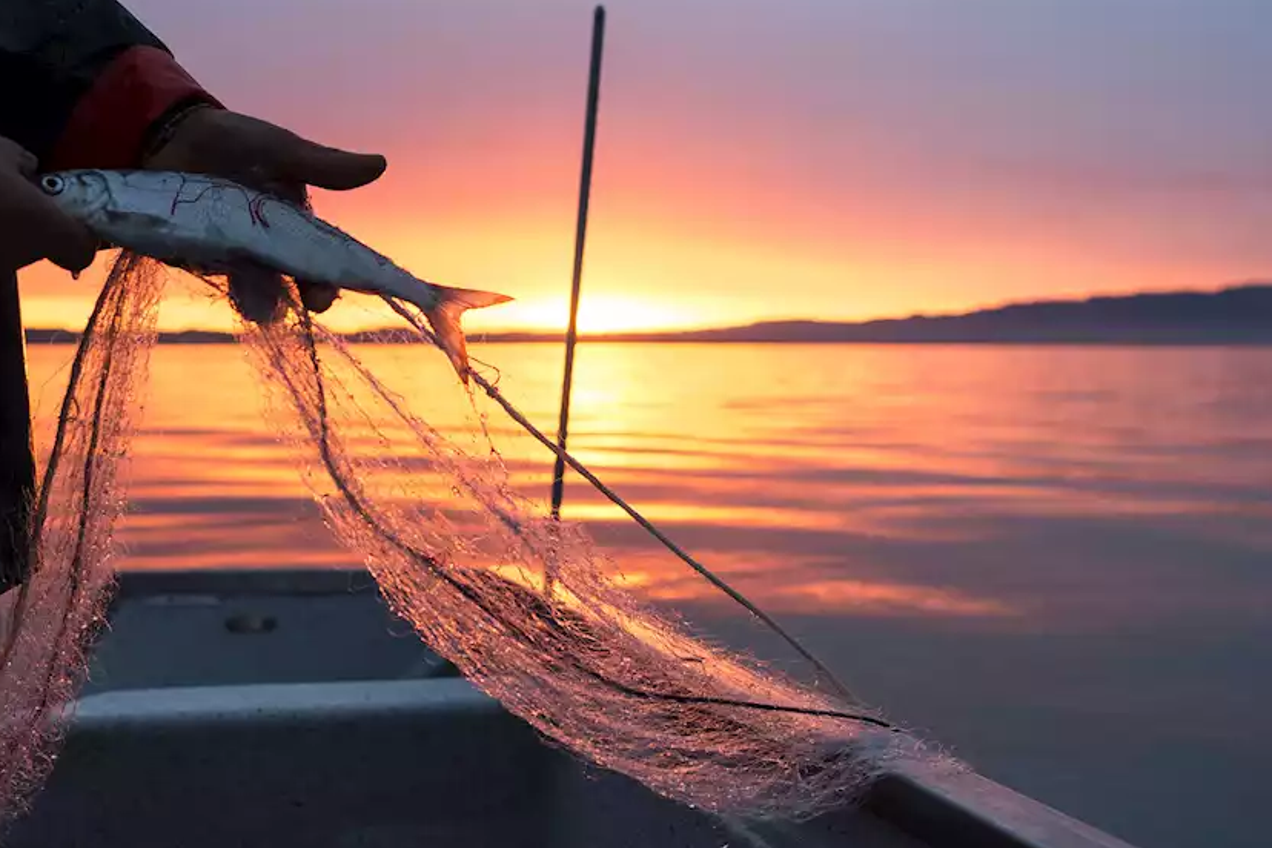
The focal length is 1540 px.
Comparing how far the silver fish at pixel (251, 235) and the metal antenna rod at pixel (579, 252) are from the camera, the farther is the metal antenna rod.
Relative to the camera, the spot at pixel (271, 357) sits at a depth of 4.7 ft.
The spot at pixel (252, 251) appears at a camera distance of 3.9 ft.
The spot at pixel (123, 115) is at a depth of 4.4 ft.
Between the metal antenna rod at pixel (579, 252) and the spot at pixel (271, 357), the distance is 3.7 ft.
